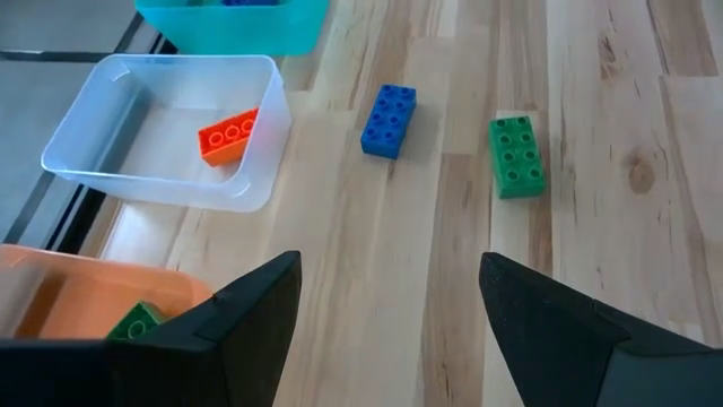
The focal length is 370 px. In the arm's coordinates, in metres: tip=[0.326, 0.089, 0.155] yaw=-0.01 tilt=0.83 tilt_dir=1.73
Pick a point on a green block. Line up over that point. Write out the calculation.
Green block: at (515, 152)
Where the gripper would land: (422, 338)
Error right in the picture ≈ 0.081 m
Error up in the picture ≈ 0.131 m
Picture right, in the arm's axes = (cos(yaw), sin(yaw)) = (cos(-0.01), sin(-0.01)) = (1.000, -0.010)
Picture up, in the arm's axes = (-sin(yaw), cos(yaw)) = (0.010, 1.000)
Move = error right × picture right + error up × picture up = 0.081 × (1.000, -0.010) + 0.131 × (0.010, 1.000) = (0.082, 0.130) m
Goal = tip + move = (0.326, 0.089) + (0.082, 0.130) = (0.408, 0.219) m
Distance to move = √(0.082² + 0.130²) = 0.154 m
Lined up before the move (within 0.02 m)? 0.154 ≥ 0.02, so no
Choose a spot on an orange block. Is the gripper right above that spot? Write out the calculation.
Orange block: at (221, 137)
Where the gripper would land: (422, 338)
Error right in the picture ≈ -0.167 m
Error up in the picture ≈ 0.172 m
Picture right, in the arm's axes = (cos(yaw), sin(yaw)) = (cos(-0.01), sin(-0.01)) = (1.000, -0.010)
Picture up, in the arm's axes = (-sin(yaw), cos(yaw)) = (0.010, 1.000)
Move = error right × picture right + error up × picture up = -0.167 × (1.000, -0.010) + 0.172 × (0.010, 1.000) = (-0.165, 0.174) m
Goal = tip + move = (0.326, 0.089) + (-0.165, 0.174) = (0.161, 0.263) m
Distance to move = √((-0.165)² + 0.174²) = 0.240 m
Lined up (within 0.02 m)? 0.240 ≥ 0.02, so no
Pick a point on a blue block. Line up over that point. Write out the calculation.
Blue block: at (395, 103)
Where the gripper would land: (422, 338)
Error right in the picture ≈ -0.008 m
Error up in the picture ≈ 0.188 m
Picture right, in the arm's axes = (cos(yaw), sin(yaw)) = (cos(-0.01), sin(-0.01)) = (1.000, -0.010)
Picture up, in the arm's axes = (-sin(yaw), cos(yaw)) = (0.010, 1.000)
Move = error right × picture right + error up × picture up = -0.008 × (1.000, -0.010) + 0.188 × (0.010, 1.000) = (-0.006, 0.188) m
Goal = tip + move = (0.326, 0.089) + (-0.006, 0.188) = (0.320, 0.277) m
Distance to move = √((-0.006)² + 0.188²) = 0.188 m
Lined up before the move (within 0.02 m)? 0.188 ≥ 0.02, so no
